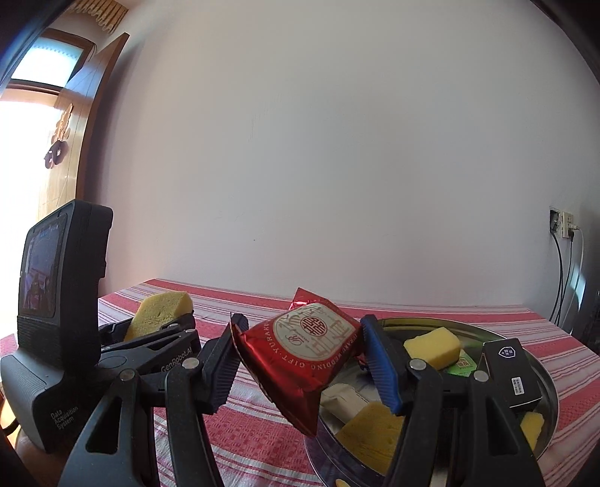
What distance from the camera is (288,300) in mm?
539

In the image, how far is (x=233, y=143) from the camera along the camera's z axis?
1.736 ft

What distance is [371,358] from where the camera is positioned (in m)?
0.099

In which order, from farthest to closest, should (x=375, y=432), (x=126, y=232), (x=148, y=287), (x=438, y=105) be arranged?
1. (x=126, y=232)
2. (x=148, y=287)
3. (x=438, y=105)
4. (x=375, y=432)

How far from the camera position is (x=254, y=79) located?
483 millimetres

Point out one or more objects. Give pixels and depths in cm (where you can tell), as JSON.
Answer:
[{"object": "red packet", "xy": [303, 348], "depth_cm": 9.3}, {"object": "tin", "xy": [548, 419]}, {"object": "black box", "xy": [512, 367]}]

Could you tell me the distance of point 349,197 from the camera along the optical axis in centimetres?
50.2

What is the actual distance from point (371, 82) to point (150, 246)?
80.2 centimetres

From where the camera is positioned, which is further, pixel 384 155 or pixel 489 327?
pixel 384 155

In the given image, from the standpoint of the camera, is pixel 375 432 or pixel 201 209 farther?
pixel 201 209

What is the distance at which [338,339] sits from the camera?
4.02 inches

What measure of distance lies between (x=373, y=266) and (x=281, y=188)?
281mm

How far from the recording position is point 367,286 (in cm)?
52.8

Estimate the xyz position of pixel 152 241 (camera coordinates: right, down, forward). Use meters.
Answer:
(-0.480, -0.057, 0.633)

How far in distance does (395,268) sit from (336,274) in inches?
5.52

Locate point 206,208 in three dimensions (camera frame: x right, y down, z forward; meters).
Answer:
(-0.256, -0.137, 0.574)

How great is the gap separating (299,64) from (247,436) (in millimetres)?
741

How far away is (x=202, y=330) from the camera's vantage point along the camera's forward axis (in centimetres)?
36.2
